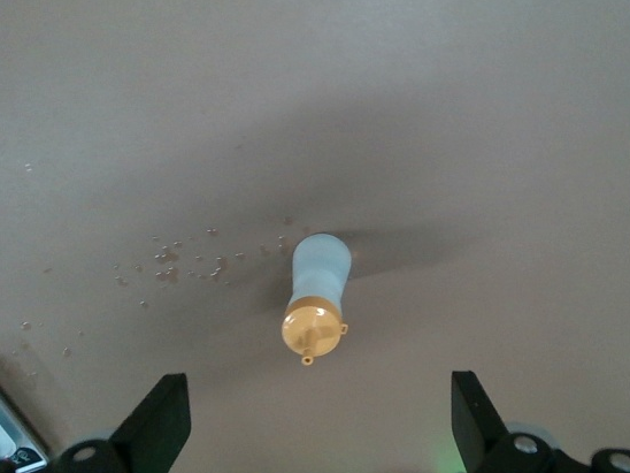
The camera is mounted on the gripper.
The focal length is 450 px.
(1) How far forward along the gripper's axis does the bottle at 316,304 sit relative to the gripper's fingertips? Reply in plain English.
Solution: Looking down the gripper's axis, the fingertips are behind the bottle at 316,304 by 22.8 centimetres.
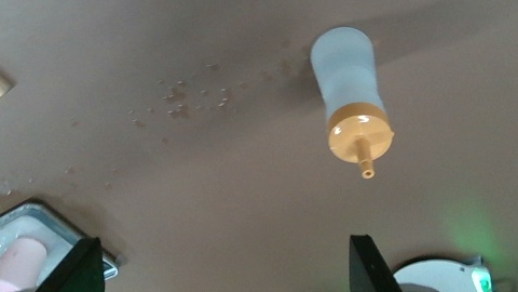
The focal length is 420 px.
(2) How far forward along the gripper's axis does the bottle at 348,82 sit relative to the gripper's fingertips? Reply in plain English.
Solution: Looking down the gripper's axis, the fingertips are behind the bottle at 348,82 by 23.2 centimetres.
